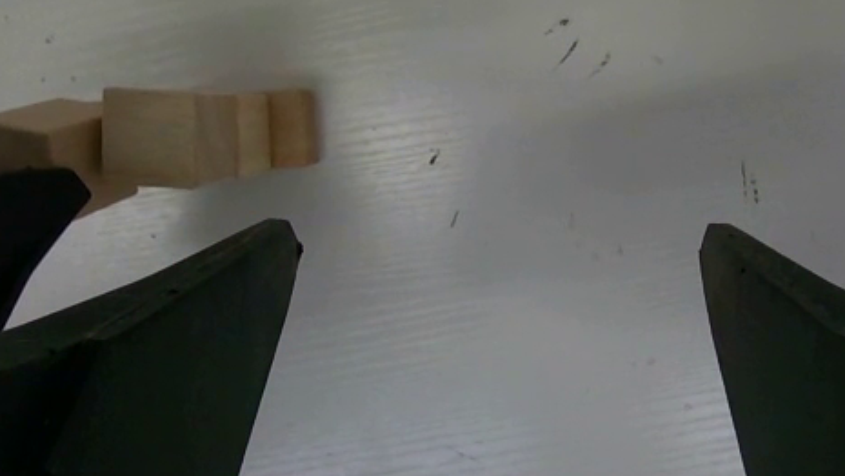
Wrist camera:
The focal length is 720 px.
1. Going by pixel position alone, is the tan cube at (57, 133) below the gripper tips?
No.
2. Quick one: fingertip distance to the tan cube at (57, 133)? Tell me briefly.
The tan cube at (57, 133) is 14.9 cm away.
